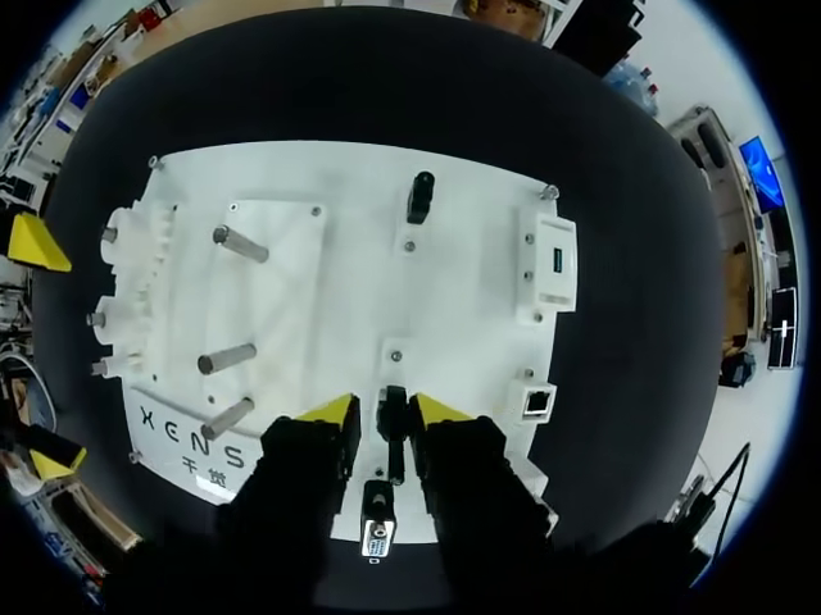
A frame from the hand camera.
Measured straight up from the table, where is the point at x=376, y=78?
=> Approx. 0.0cm
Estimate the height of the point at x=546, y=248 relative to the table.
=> Approx. 2.5cm
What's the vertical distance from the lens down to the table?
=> Approx. 13.7cm
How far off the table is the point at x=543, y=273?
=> Approx. 2.5cm
